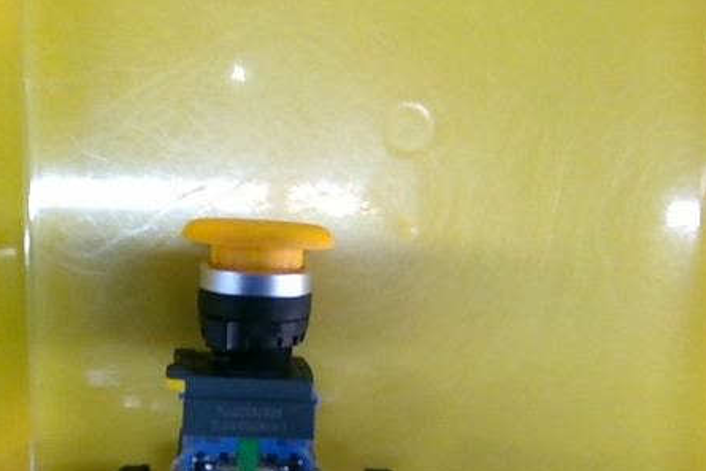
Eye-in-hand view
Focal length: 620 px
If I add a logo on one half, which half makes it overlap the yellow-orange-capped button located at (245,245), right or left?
Left.
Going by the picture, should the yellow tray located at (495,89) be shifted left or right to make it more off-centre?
Right.
